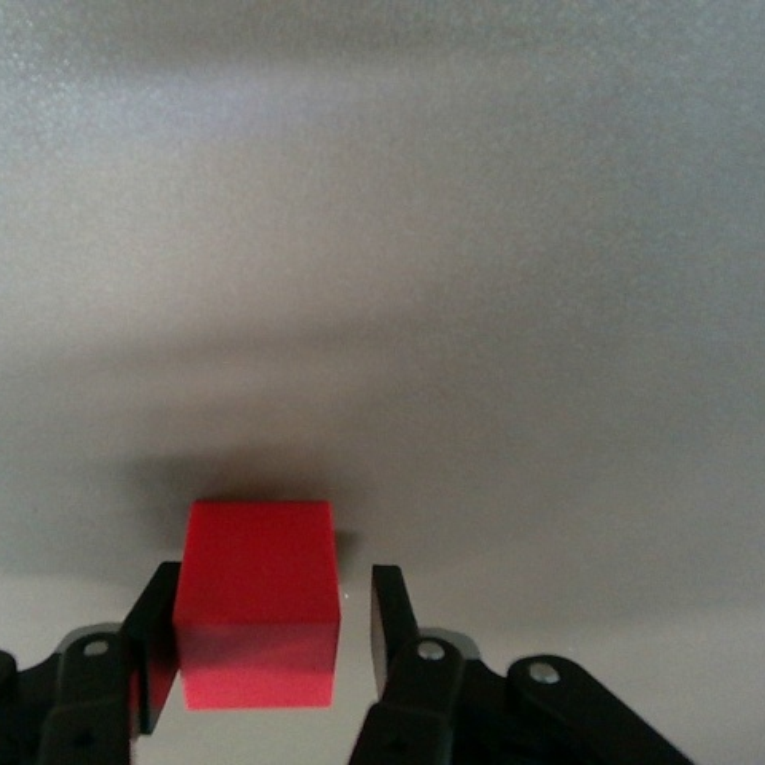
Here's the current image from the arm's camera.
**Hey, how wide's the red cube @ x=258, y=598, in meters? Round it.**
0.03 meters.

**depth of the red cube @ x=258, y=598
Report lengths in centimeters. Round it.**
13 centimeters.

